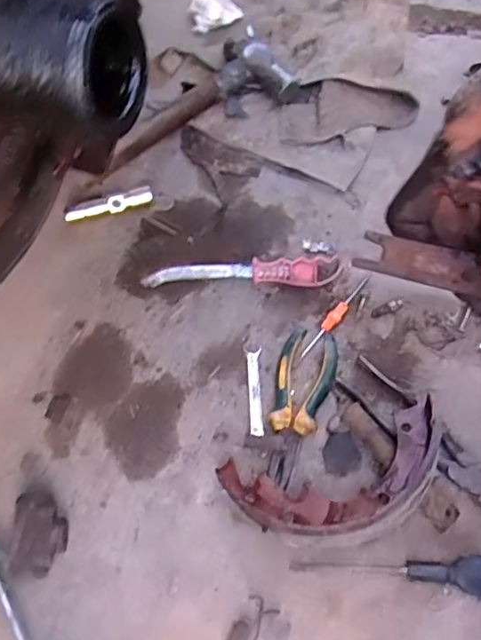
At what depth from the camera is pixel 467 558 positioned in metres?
0.49

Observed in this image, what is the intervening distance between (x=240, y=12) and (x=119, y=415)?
0.62m

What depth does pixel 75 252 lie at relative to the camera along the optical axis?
25.13 inches

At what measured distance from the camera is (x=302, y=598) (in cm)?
48.6

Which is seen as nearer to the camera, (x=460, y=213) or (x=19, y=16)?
(x=19, y=16)

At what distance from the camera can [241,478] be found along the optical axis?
52.7cm

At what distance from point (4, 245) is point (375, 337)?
1.316ft

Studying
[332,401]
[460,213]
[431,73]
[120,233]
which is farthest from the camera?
[431,73]

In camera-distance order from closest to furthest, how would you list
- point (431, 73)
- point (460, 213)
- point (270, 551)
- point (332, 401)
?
point (460, 213) → point (270, 551) → point (332, 401) → point (431, 73)

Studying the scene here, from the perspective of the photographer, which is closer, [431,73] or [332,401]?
[332,401]

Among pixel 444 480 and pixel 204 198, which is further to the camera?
pixel 204 198

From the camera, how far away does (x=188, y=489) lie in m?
0.53

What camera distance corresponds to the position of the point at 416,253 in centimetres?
30.9

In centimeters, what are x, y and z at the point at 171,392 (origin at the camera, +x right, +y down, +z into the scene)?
(-7.0, 7.3, 57.1)

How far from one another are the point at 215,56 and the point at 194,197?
0.23m

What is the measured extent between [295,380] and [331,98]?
366 millimetres

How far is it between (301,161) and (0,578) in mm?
537

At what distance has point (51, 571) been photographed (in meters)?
0.50

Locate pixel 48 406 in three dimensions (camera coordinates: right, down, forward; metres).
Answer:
(-0.191, 0.087, 0.566)

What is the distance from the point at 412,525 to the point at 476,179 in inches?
13.47

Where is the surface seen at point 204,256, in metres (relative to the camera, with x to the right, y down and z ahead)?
(-0.039, -0.069, 0.618)

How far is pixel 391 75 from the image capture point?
0.72m

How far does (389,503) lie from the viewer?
1.560 ft
